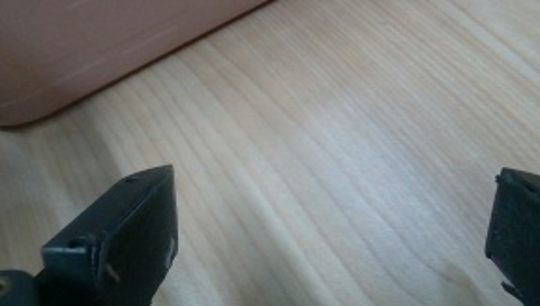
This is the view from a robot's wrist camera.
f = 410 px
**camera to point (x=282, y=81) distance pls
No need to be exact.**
~16 centimetres

